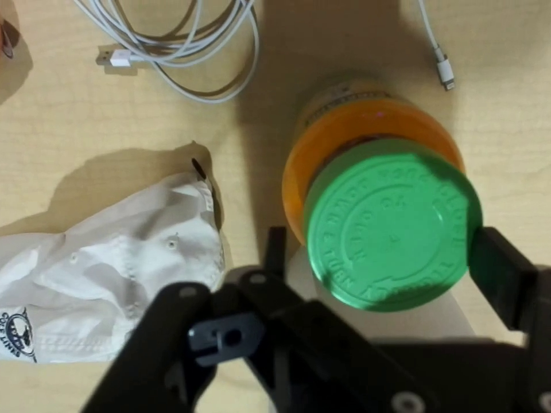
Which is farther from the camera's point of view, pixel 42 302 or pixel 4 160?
pixel 4 160

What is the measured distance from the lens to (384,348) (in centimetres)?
9.5

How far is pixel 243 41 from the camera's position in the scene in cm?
31.2

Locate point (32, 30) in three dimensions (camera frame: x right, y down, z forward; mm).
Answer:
(-178, -130, 325)

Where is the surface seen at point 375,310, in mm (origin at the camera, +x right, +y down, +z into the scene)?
(40, 42, 168)

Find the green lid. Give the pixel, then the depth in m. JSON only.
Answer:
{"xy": [392, 229], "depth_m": 0.155}

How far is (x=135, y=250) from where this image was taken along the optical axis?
303 mm

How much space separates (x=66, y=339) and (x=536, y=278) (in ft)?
1.03

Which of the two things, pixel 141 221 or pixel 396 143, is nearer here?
pixel 396 143

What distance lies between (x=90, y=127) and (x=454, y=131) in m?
0.29

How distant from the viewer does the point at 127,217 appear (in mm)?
325

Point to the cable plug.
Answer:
(445, 70)

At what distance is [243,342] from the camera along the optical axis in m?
0.12

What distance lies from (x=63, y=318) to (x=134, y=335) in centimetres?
26.3

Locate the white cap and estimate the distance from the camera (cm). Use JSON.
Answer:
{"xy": [125, 269], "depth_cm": 30.6}

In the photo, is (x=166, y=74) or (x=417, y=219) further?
(x=166, y=74)

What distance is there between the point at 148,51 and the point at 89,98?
6.2cm

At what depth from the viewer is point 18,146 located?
36.2cm

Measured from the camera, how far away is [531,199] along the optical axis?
0.34m

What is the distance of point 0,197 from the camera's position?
1.251ft
